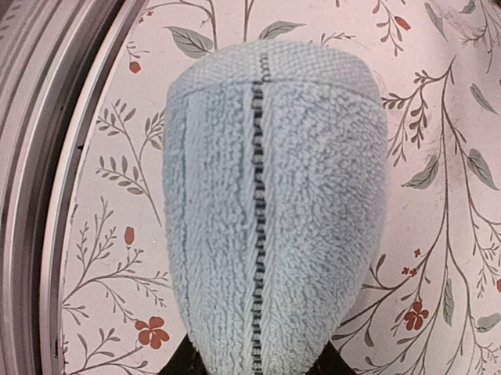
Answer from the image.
displacement to the light blue terry towel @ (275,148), fingertip origin, gripper axes
Round it. Right by 0 centimetres, up by 7 centimetres, back by 1 centimetre
